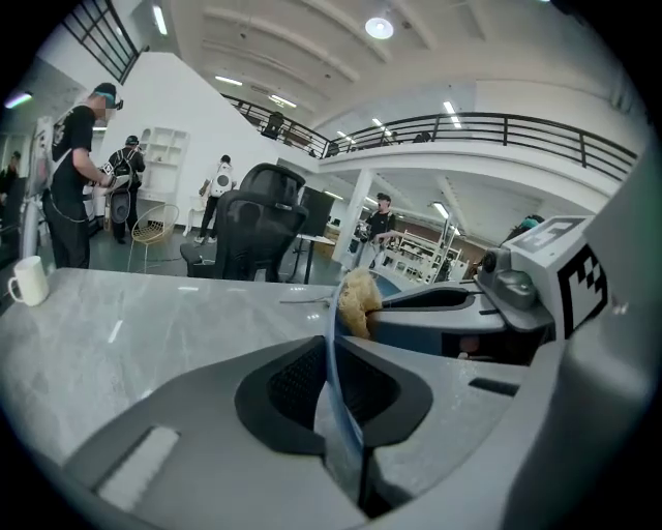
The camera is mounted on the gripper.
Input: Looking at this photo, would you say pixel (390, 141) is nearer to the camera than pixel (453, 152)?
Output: no
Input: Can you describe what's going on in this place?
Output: A gripper is working over a shiny grey tabletop in a large, white, two-level room with black railings along the upper floor. Several people in dark clothing or wearing backpacks are standing around in the background, near shelves and chairs.
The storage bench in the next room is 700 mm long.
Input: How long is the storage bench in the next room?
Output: The storage bench in the next room is 700 mm long.
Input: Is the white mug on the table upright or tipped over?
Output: Upright
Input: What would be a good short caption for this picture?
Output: Gripper at work in a busy, open two-level workspace
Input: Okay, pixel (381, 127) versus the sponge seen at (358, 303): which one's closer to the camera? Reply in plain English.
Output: The sponge seen at (358, 303) is nearer.
